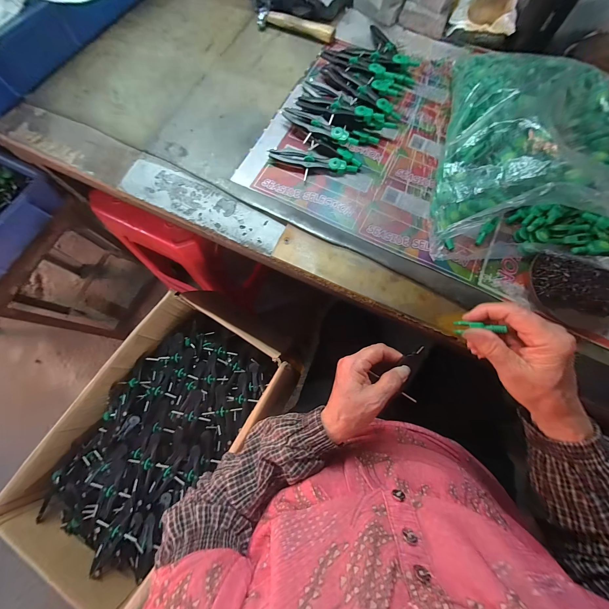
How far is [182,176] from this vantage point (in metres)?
0.41

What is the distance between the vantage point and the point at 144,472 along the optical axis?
0.45m

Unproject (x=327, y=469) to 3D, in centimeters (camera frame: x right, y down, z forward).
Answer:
(2.7, 18.9, 29.4)

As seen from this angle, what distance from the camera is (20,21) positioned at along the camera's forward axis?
1.345ft

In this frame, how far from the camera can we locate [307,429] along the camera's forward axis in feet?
0.94

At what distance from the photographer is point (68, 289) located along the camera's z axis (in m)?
1.08

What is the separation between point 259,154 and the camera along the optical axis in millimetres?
418

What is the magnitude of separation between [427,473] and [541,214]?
38.5 centimetres

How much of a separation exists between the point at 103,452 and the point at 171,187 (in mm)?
483

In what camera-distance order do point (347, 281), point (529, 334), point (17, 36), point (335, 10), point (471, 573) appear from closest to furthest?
point (471, 573) → point (529, 334) → point (347, 281) → point (17, 36) → point (335, 10)

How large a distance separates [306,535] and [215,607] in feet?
0.25

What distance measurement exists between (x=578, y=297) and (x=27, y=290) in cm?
168.2

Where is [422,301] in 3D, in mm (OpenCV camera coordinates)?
(161, -4, 350)

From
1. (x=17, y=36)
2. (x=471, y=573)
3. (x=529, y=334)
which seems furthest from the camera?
(x=17, y=36)

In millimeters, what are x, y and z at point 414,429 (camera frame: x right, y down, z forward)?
(169, 192, 393)

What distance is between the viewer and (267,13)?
49.8cm

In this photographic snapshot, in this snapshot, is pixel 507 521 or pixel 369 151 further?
pixel 369 151

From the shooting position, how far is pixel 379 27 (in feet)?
1.68

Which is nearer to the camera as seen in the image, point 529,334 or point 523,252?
point 529,334

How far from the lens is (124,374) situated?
0.52 meters

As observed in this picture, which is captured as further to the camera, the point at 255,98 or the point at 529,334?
the point at 255,98

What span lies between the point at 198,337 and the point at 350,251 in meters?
0.37

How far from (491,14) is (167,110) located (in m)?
0.63
